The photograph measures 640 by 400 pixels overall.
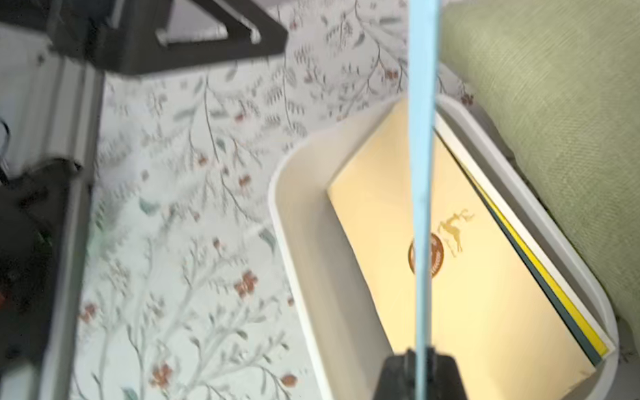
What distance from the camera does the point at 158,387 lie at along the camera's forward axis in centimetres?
38.1

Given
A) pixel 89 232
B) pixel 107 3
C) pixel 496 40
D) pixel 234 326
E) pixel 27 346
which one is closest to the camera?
pixel 107 3

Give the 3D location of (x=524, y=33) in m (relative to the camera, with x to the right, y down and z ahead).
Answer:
(0.150, -0.113, 0.304)

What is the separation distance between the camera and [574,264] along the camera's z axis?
0.257 meters

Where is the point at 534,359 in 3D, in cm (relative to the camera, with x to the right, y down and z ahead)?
(11.9, 8.2, 24.9)

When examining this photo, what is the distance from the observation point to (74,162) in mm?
528

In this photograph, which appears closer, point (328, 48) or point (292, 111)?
point (292, 111)

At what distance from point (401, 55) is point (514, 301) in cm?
30.8

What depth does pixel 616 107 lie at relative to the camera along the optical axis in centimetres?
24.0

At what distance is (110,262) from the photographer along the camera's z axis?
457mm

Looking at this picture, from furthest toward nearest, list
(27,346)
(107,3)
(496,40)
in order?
(27,346) > (496,40) > (107,3)

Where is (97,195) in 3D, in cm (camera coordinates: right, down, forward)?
(-20.8, -0.9, 50.8)

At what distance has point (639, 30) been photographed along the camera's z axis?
0.823ft

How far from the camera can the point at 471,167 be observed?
0.309 m

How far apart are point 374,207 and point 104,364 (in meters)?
0.227

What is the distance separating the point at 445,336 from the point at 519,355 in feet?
0.158

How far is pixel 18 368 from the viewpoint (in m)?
0.424

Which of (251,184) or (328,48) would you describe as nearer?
(251,184)

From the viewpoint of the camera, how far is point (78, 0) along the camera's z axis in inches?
8.79

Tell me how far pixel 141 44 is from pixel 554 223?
24.8 centimetres

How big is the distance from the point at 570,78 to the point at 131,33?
250 millimetres

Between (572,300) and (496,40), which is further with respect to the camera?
(496,40)

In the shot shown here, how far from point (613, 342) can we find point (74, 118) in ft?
1.881
